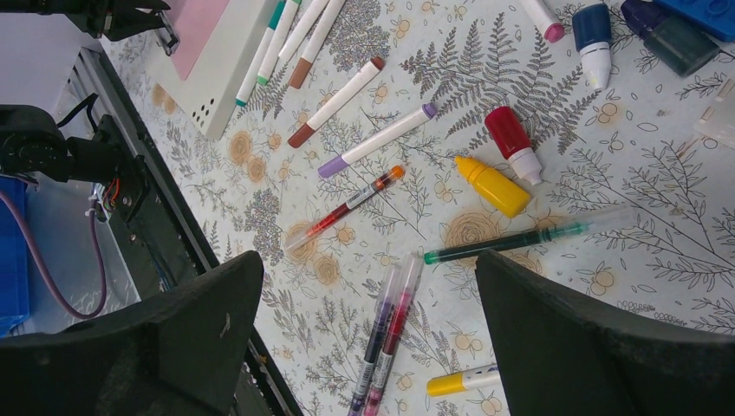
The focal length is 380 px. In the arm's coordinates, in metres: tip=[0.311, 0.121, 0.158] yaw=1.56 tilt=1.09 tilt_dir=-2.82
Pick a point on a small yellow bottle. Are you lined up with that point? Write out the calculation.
Small yellow bottle: at (504, 194)
Spot straight below the gripper: (481, 257)
Error right in the picture ≈ 0.023 m
Error up in the picture ≈ 0.042 m
Picture right, in the arm's axes = (cos(yaw), sin(yaw)) = (cos(1.56), sin(1.56)) = (0.011, 1.000)
Picture up, in the arm's axes = (-sin(yaw), cos(yaw)) = (-1.000, 0.011)
Move = error right * picture right + error up * picture up = 0.023 * (0.011, 1.000) + 0.042 * (-1.000, 0.011) = (-0.042, 0.023) m
New position = tip + move = (0.311, 0.121) + (-0.042, 0.023) = (0.269, 0.144) m
Distance to move = sqrt((-0.042)^2 + 0.023^2) = 0.048 m
Lined up (within 0.02 m)? 0.048 >= 0.02, so no
